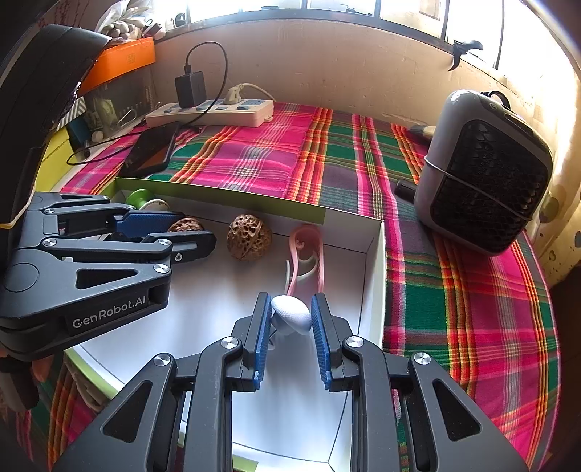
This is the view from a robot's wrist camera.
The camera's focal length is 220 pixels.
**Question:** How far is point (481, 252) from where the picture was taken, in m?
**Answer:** 0.153 metres

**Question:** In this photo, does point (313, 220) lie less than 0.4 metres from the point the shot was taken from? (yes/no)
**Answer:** Yes

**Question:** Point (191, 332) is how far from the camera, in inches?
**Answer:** 4.7 inches

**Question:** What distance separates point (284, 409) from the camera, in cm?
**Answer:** 9.4 centimetres

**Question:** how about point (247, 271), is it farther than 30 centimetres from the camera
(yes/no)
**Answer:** No

